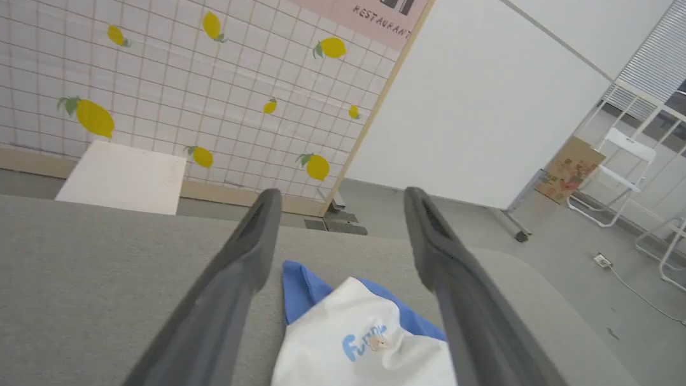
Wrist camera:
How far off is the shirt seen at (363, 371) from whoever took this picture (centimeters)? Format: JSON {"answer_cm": 28.6}
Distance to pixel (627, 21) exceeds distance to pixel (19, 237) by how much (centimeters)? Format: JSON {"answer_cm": 95.4}
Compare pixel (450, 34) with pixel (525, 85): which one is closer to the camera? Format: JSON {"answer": "pixel (450, 34)"}
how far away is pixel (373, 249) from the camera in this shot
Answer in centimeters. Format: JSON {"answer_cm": 51.9}
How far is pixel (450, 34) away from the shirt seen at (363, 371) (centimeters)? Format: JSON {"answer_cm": 109.8}
